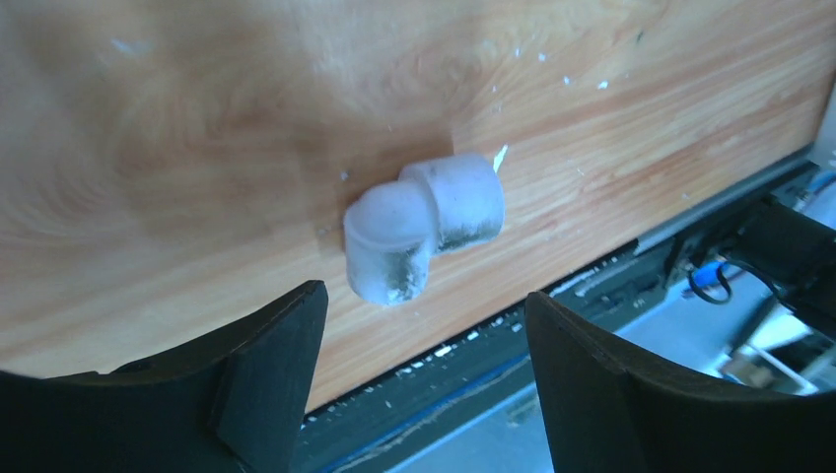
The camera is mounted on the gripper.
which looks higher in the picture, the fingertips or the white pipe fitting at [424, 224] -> the white pipe fitting at [424, 224]
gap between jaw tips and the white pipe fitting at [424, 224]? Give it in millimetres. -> 25 millimetres
